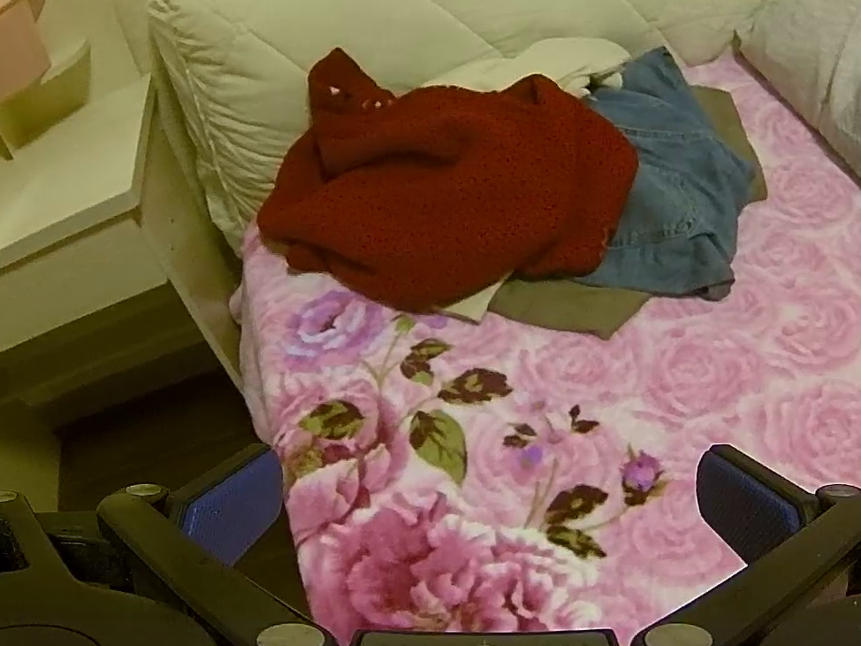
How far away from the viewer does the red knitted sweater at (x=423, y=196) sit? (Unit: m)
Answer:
about 0.64 m
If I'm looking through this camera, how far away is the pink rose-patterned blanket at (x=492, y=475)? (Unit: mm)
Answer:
about 528 mm
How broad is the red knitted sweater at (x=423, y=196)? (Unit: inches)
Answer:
about 9 in
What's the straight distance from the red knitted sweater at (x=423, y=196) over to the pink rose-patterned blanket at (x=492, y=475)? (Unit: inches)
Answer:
about 11 in
